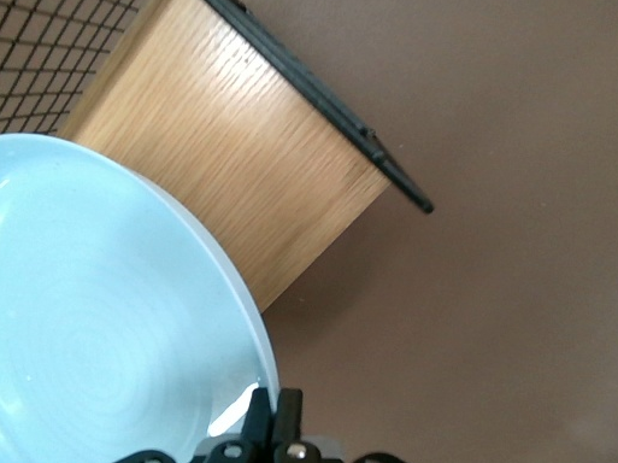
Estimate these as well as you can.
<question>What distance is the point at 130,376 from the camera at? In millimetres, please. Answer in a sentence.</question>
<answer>The distance from the camera to the point at 130,376 is 198 mm.</answer>
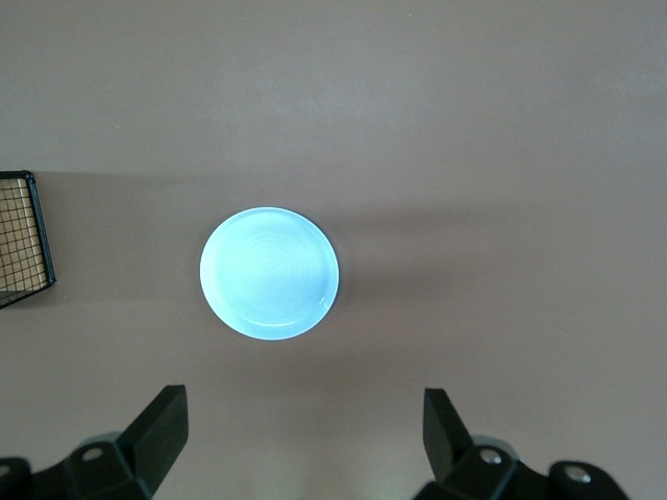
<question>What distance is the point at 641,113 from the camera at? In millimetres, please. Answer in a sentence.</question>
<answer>The distance from the camera to the point at 641,113 is 501 mm.</answer>
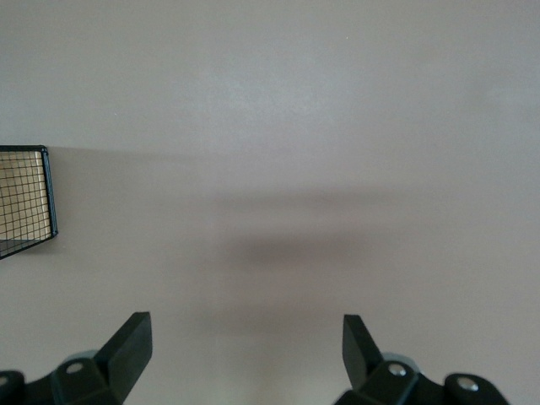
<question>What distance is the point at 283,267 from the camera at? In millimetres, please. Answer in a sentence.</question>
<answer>The distance from the camera to the point at 283,267 is 571 mm.</answer>
